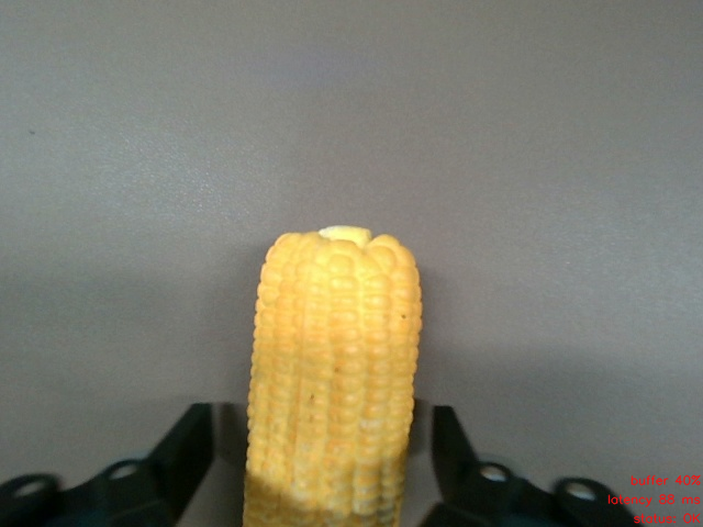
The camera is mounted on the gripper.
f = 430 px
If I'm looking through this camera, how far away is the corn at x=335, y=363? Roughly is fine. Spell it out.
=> Eleven centimetres.
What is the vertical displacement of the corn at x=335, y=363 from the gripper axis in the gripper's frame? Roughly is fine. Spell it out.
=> Four centimetres up.
